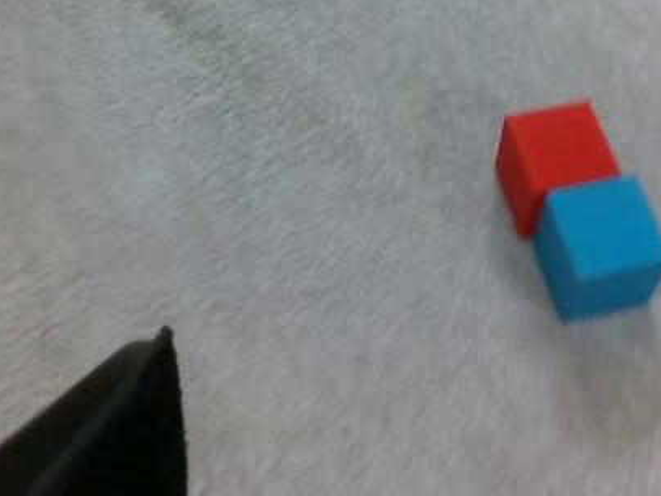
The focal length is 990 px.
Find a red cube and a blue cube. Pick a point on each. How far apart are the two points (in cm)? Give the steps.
Red cube: pixel (552, 148), depth ≈ 41.1 cm
Blue cube: pixel (599, 246), depth ≈ 38.4 cm
Gap in the image plane ≈ 4.0 cm
Depth gap = 41.1 - 38.4 = 2.7 cm
Total distance = √(gap in the image plane² + depth gap²) = √(4.0² + 2.7²) = 4.8 cm
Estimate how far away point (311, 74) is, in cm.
47.7
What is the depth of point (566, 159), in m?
0.408
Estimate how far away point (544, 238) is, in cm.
40.9
